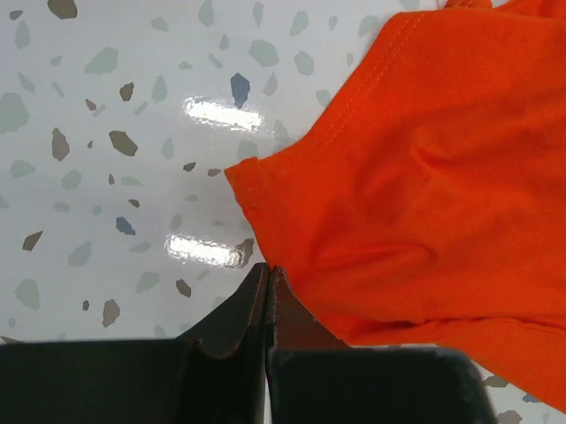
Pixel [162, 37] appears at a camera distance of 219 millimeters.
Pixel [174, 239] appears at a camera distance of 234 millimeters.
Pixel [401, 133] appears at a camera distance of 220 millimeters.
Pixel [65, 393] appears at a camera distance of 30 millimeters.
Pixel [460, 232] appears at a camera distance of 224 millimeters.
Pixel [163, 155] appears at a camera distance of 228 millimeters.
